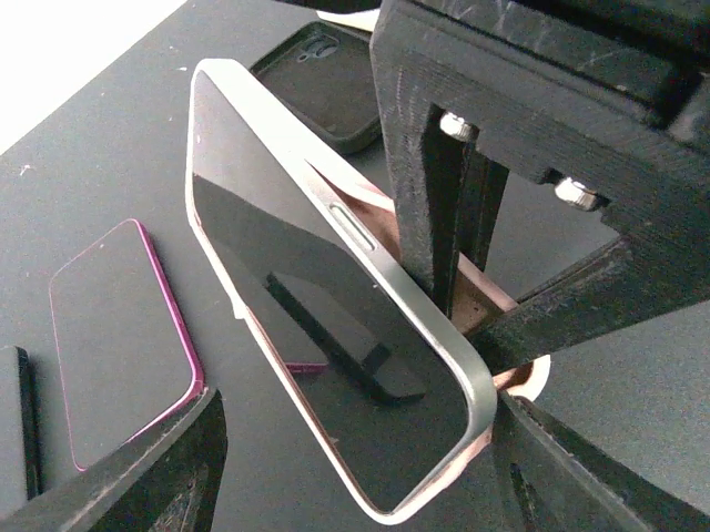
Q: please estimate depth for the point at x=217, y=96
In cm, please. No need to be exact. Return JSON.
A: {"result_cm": 14}
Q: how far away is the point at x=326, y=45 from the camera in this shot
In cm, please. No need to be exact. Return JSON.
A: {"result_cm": 33}
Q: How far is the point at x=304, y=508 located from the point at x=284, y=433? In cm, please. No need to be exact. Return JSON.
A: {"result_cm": 3}
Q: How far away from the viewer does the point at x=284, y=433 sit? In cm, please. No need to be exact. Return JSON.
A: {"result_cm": 18}
